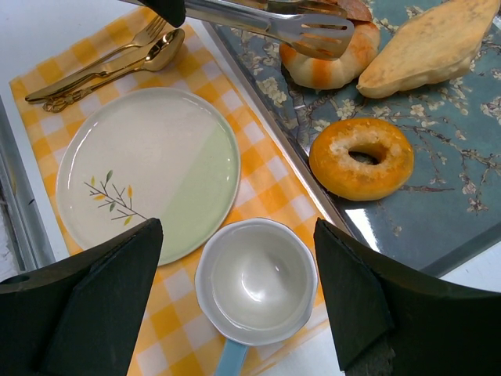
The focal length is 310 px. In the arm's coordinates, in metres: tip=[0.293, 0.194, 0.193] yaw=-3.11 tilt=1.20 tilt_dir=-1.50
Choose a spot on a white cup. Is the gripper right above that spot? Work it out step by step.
White cup: at (256, 282)
Going straight down, the gripper lands at: (251, 248)
Offset right in the image ≈ 0.001 m
Offset up in the image ≈ -0.023 m
Image right, in the arm's axes = (cos(yaw), sin(yaw)) = (cos(-3.11), sin(-3.11)) = (-1.000, -0.032)
Image up, in the arm's axes = (-sin(yaw), cos(yaw)) = (0.032, -1.000)
Move = offset right * image right + offset up * image up = 0.001 * (-1.000, -0.032) + (-0.023) * (0.032, -1.000) = (-0.002, 0.023) m
Goal = tip + move = (0.293, 0.194) + (-0.002, 0.023) = (0.291, 0.217) m
Distance to move = sqrt((-0.002)^2 + 0.023^2) = 0.023 m
Lined up (within 0.02 m)? 0.023 >= 0.02, so no
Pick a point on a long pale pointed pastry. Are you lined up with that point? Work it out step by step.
Long pale pointed pastry: at (427, 47)
Going straight down, the gripper lands at: (251, 248)
Offset right in the image ≈ 0.168 m
Offset up in the image ≈ 0.201 m
Image right, in the arm's axes = (cos(yaw), sin(yaw)) = (cos(-3.11), sin(-3.11)) = (-1.000, -0.032)
Image up, in the arm's axes = (-sin(yaw), cos(yaw)) = (0.032, -1.000)
Move = offset right * image right + offset up * image up = 0.168 * (-1.000, -0.032) + 0.201 * (0.032, -1.000) = (-0.162, -0.206) m
Goal = tip + move = (0.293, 0.194) + (-0.162, -0.206) = (0.131, -0.012) m
Distance to move = sqrt((-0.162)^2 + (-0.206)^2) = 0.262 m
Lined up (within 0.02 m)? 0.262 >= 0.02, so no
